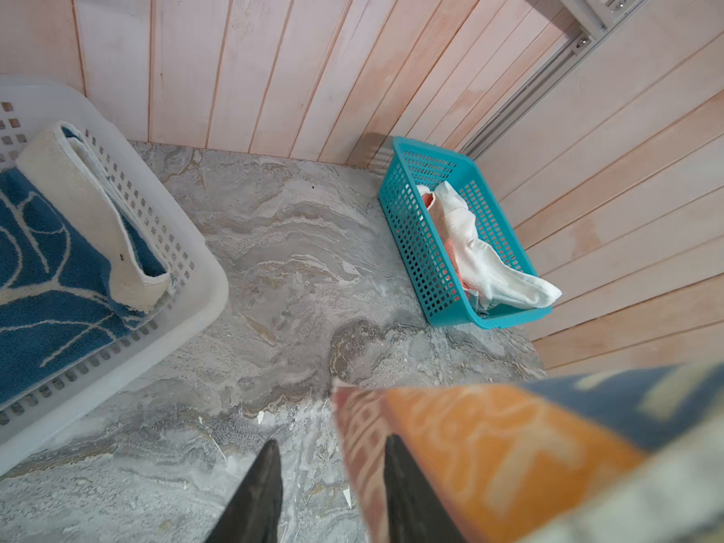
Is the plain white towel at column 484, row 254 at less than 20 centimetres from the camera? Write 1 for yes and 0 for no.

0

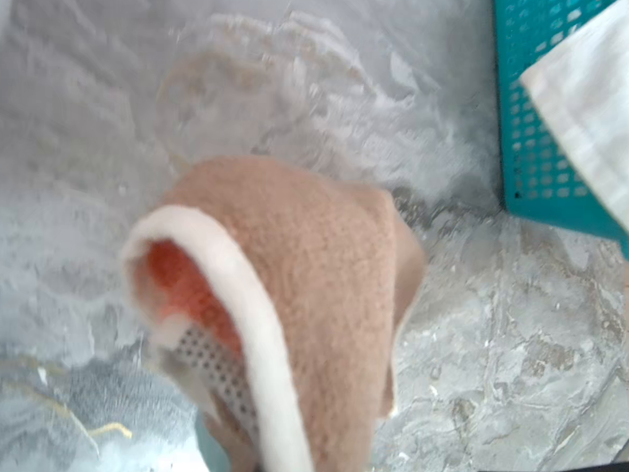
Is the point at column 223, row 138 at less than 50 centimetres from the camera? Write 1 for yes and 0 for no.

1

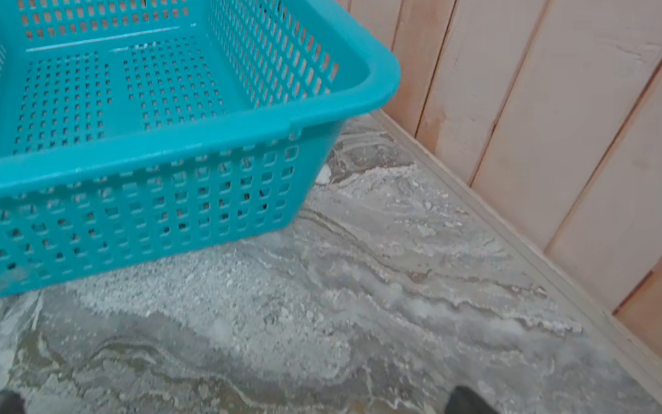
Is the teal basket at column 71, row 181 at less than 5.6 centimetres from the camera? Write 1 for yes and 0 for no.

0

